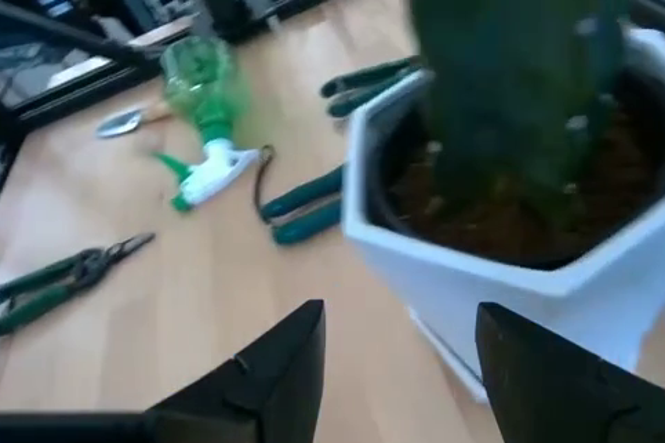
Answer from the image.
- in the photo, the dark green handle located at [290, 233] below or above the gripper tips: above
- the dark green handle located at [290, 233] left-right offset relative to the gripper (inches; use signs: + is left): 3
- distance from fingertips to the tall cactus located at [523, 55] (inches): 3
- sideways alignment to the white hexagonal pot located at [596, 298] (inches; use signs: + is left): -2
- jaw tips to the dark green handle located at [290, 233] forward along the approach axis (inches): 9
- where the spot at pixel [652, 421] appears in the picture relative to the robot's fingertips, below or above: below
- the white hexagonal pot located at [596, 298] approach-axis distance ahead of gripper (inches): 1
